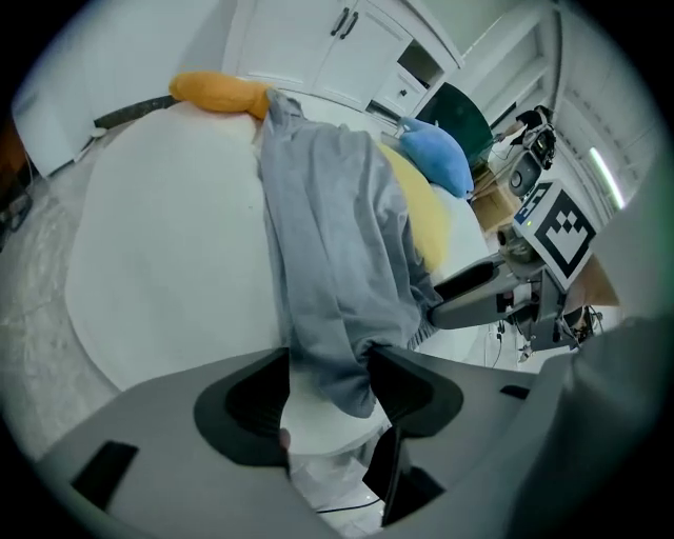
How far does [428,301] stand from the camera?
0.476ft

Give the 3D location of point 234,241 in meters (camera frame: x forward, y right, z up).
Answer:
(0.110, -0.077, 0.022)

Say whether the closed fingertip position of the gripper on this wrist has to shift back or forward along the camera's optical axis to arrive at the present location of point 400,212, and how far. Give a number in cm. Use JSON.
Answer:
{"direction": "forward", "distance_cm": 3.9}

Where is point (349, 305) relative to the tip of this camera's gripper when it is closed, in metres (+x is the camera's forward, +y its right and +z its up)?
(0.005, 0.003, 0.027)

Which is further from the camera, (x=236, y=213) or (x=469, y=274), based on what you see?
(x=469, y=274)

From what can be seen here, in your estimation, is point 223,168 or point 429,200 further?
point 429,200

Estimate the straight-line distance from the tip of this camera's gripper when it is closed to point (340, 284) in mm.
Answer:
43

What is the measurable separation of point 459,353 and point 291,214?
1.074 ft

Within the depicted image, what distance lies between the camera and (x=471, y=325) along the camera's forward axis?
125 millimetres

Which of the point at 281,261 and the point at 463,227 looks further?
the point at 463,227

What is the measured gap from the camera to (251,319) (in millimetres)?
101

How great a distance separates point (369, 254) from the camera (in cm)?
13.5

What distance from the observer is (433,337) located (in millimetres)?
203

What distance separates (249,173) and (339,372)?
7.55 inches

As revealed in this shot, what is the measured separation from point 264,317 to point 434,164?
55.6 centimetres

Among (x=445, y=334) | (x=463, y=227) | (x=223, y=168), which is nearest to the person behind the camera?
(x=223, y=168)

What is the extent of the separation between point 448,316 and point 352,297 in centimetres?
11.0

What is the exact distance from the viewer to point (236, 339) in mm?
94

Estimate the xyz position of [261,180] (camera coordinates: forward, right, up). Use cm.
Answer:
(13.5, -7.1, 8.8)

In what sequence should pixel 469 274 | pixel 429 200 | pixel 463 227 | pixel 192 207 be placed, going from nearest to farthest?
pixel 192 207
pixel 469 274
pixel 429 200
pixel 463 227

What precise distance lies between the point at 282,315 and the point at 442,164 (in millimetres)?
552

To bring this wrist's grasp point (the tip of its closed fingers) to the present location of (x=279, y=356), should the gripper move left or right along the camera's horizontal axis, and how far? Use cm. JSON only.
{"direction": "left", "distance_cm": 3.7}

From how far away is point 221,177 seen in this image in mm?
122

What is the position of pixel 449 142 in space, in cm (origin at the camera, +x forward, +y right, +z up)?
(34.5, 35.3, 39.3)

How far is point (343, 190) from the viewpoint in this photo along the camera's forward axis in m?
0.145

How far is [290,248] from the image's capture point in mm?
116

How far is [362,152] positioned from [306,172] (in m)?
0.123
